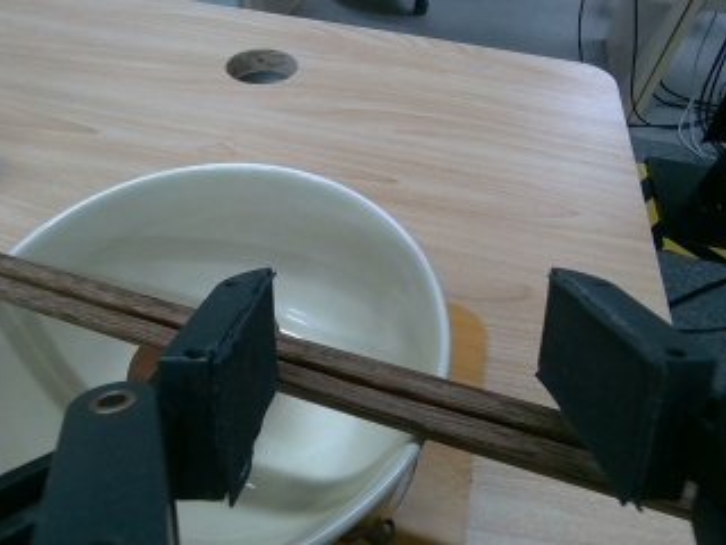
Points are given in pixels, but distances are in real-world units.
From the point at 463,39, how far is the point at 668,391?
5.984ft

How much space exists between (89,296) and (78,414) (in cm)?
6.8

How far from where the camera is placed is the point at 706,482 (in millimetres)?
63

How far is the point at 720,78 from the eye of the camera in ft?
4.969

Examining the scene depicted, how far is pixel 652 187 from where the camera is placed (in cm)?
122.6

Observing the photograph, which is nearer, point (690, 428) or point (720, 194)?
point (690, 428)

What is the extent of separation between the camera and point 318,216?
6.46 inches

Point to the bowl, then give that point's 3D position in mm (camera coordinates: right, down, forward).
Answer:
[366, 284], at (1, 4, 162)

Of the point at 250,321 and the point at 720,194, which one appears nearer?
the point at 250,321

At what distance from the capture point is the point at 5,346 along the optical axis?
126 millimetres

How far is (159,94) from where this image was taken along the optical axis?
0.313m

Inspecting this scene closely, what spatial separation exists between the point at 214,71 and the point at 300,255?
0.221m

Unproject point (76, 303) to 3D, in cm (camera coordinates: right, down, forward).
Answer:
(-7.0, 0.8, 12.1)

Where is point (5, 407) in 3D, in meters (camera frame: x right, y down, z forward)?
(-0.087, 0.033, 0.120)

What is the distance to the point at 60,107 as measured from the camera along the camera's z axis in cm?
29.9

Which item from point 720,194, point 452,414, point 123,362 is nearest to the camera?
point 452,414

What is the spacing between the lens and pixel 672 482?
2.66 inches

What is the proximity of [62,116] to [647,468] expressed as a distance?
335mm
